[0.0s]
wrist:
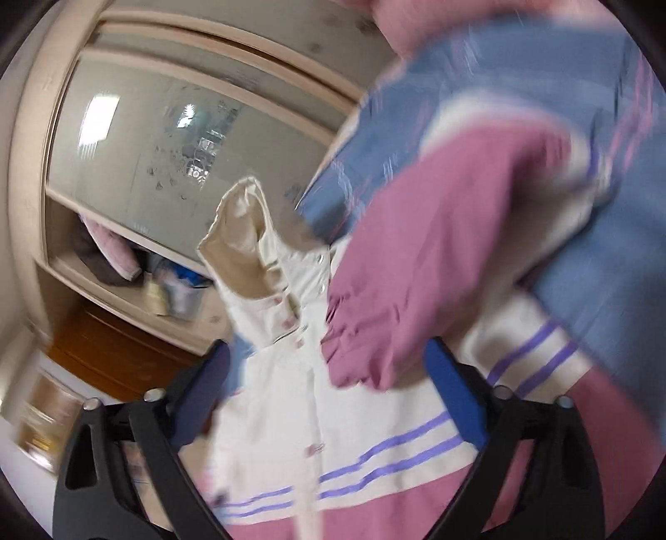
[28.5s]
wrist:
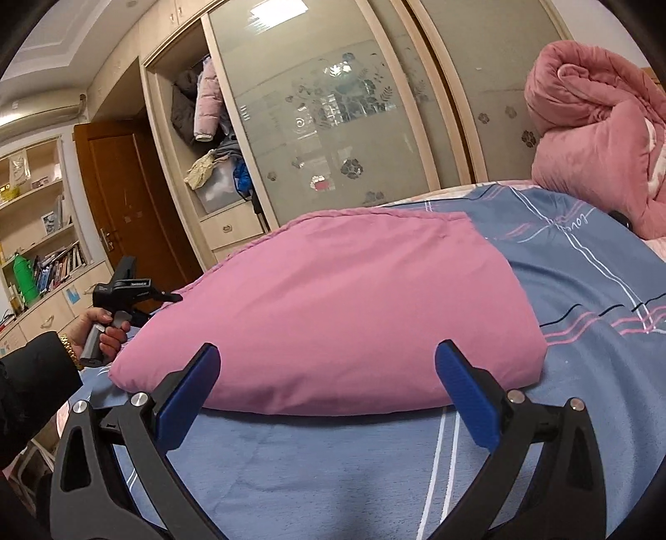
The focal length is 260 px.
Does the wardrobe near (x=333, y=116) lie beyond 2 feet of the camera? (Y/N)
Y
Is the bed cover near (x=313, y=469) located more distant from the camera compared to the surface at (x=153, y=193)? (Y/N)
N
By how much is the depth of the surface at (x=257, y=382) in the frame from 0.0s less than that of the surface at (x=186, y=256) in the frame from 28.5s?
6.0 feet
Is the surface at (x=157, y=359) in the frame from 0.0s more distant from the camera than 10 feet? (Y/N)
N
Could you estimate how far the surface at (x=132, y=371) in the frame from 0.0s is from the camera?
5.2 feet
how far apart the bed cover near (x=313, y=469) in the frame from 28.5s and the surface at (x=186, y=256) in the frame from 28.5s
8.3 feet
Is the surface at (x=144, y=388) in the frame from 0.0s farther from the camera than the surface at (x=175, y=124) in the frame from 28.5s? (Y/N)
Y
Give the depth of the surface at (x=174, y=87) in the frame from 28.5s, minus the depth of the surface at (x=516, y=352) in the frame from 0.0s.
3.4 feet
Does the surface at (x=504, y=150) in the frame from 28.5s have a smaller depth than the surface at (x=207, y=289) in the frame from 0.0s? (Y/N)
Y
